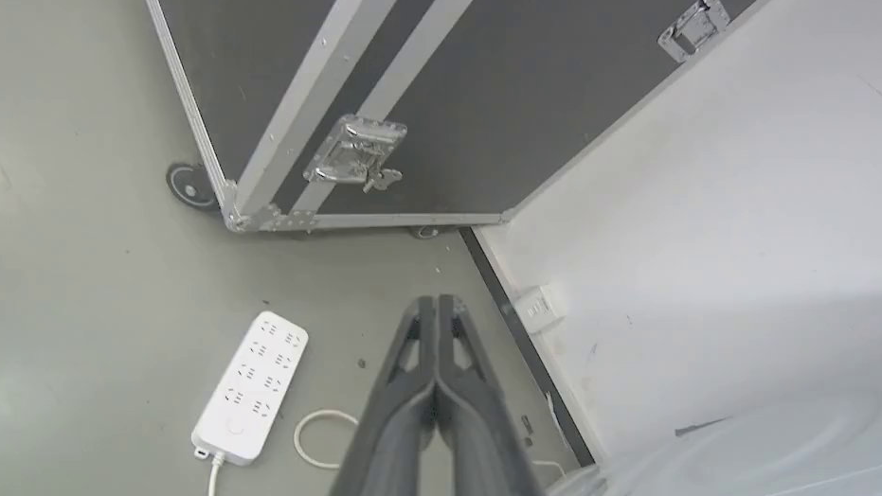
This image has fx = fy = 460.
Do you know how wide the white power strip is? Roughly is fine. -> ~10 centimetres.
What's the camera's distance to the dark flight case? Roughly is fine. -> ~78 centimetres.
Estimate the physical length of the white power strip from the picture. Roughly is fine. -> ~25 centimetres.
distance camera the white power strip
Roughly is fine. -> ~73 centimetres.
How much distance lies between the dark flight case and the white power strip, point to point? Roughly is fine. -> ~58 centimetres.
